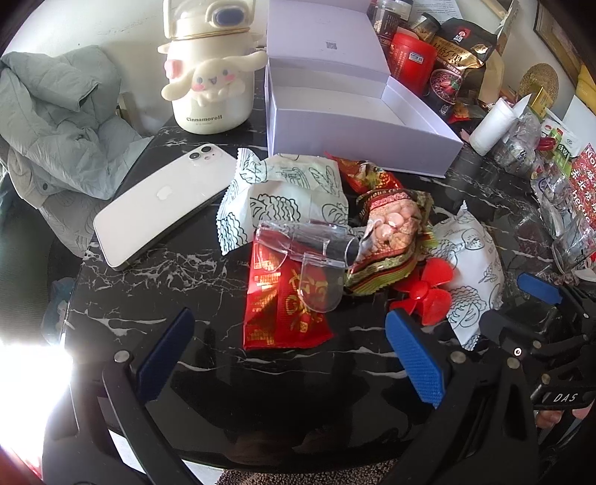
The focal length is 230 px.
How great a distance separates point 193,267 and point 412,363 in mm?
144

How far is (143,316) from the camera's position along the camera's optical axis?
0.12 m

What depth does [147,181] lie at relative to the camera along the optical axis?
0.18 m

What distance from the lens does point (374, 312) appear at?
0.14 m

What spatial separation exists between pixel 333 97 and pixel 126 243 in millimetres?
353

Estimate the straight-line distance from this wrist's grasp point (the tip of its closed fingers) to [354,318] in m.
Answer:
0.05

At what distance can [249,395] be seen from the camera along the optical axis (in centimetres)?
11.0

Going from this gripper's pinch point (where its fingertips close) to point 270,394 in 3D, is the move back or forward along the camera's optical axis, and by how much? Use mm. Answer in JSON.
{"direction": "back", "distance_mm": 19}

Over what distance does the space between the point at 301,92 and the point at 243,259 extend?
306 mm

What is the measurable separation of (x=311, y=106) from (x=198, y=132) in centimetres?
16.7

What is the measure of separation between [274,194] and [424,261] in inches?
4.40

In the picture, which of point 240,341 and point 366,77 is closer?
point 240,341

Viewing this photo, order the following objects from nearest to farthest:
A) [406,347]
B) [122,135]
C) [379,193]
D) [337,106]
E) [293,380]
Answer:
1. [406,347]
2. [293,380]
3. [379,193]
4. [337,106]
5. [122,135]

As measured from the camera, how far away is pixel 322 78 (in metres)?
0.32

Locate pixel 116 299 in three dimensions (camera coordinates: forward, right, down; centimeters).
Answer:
(12.7, -12.7, 4.4)

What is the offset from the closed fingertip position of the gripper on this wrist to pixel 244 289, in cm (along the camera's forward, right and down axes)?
(1.5, -3.0, -0.2)

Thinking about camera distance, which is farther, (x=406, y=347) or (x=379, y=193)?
(x=379, y=193)

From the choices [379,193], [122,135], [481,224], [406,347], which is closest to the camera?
[406,347]

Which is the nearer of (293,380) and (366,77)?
(293,380)

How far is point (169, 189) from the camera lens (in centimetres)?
17.5

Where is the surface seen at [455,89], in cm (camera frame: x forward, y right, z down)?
(30.8, 34.5, -31.3)

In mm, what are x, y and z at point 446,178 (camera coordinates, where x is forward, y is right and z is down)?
(246, 207, -80)

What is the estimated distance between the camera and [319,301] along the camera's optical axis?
4.65 inches

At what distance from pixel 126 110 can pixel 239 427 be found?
0.98 meters

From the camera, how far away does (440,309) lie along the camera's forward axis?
11.2 cm

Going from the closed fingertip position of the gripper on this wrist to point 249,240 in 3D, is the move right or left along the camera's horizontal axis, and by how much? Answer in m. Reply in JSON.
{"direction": "left", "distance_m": 0.026}

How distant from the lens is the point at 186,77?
149 millimetres
